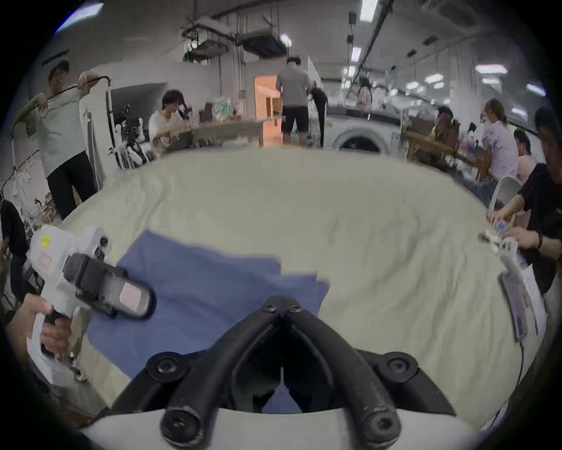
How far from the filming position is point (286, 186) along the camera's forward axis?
39.5cm

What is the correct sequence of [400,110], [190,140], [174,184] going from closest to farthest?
[174,184] → [400,110] → [190,140]

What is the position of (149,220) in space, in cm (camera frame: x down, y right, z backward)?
(-1.1, -28.9, -29.3)

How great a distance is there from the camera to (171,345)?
0.119m

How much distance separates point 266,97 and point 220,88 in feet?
5.698

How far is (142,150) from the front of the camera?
1.371 m

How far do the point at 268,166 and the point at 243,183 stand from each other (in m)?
0.167

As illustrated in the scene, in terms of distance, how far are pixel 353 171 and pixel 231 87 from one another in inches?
242.91

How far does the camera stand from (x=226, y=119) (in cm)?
106.2

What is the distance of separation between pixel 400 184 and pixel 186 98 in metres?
5.677

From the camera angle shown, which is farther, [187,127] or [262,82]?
[262,82]

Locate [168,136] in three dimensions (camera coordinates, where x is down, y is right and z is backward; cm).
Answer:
(-82.4, -104.6, -116.8)

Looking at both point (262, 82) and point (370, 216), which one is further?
point (262, 82)

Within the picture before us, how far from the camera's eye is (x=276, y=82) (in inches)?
75.81

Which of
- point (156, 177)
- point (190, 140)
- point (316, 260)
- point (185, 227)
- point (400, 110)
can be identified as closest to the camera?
point (316, 260)

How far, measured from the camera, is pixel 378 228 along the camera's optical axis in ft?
0.833

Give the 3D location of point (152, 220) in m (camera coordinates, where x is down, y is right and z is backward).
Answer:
(-0.010, -0.276, -0.289)

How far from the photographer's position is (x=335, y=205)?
31.4 centimetres

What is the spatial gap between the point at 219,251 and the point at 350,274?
0.176 metres

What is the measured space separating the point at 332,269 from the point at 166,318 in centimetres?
21.1

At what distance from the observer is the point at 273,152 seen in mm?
759

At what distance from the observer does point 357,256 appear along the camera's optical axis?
211 millimetres

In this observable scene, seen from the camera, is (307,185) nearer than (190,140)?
Yes
